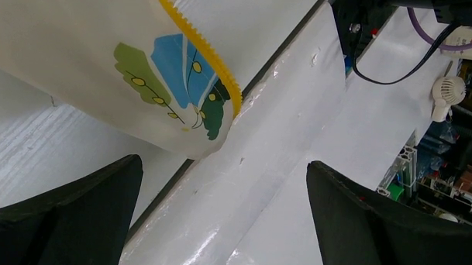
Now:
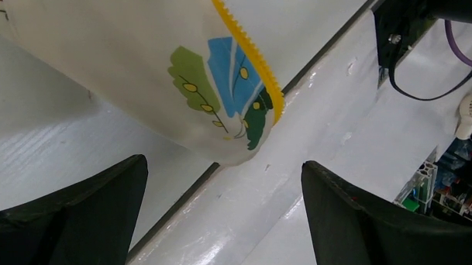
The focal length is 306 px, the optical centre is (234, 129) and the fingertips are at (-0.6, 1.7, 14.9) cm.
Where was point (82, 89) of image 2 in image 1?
[39, 91]
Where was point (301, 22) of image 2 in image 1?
[259, 18]
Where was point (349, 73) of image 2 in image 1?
[314, 64]
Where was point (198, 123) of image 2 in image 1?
[154, 116]
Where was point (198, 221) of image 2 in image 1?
[178, 219]
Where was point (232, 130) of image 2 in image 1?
[188, 121]
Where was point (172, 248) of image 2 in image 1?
[154, 246]
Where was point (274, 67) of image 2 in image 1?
[235, 62]
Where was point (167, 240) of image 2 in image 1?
[148, 239]
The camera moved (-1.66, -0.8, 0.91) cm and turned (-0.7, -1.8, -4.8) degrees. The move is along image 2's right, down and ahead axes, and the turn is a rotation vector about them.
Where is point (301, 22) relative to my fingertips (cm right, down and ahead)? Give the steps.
Same point in image 1: (259, 18)
Lens distortion: small
Without the rotation = (259, 18) rotated by (0.7, 1.8, 4.8) degrees = (278, 16)
Shift in x = 278 - 301 = -23 px
Pixels from centre = 278 - 234 = 44 px
Depth = (focal length × move right - pixels from centre × move ahead) / shift = (306 × (-1.66) - 44 × 0.91) / (-23) = (-507.96 - 40.04) / (-23) = -548 / (-23) = 23.8 cm
Right of the camera = (x - centre x) × depth / focal length = (301 - 234) × 23.8 / 306 = 5.2 cm
Down from the camera = (y - centre y) × depth / focal length = (22 - 129) × 23.8 / 306 = -8.3 cm
Offset = (right, down, depth) - fingertips = (5.2, -8.3, 23.8) - (-0.6, 1.7, 14.9) = (5.8, -10.0, 8.9) cm
Between the fingers? no
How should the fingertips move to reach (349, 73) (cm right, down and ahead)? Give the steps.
Same point in image 1: (314, 64)
Lens distortion: small
Without the rotation = (314, 64) rotated by (0.7, 1.8, 4.8) degrees = (330, 67)
Shift in x = 330 - 349 = -19 px
Pixels from centre = 330 - 234 = 96 px
Depth = (focal length × move right - pixels from centre × move ahead) / shift = (306 × (-1.66) - 96 × 0.91) / (-19) = (-507.96 - 87.36) / (-19) = -595.32 / (-19) = 31.3 cm
Right of the camera ≈ 11.9 cm
Down from the camera ≈ -5.8 cm
Offset = (right, down, depth) - fingertips = (11.9, -5.8, 31.3) - (-0.6, 1.7, 14.9) = (12.5, -7.5, 16.4) cm
Between the fingers? no
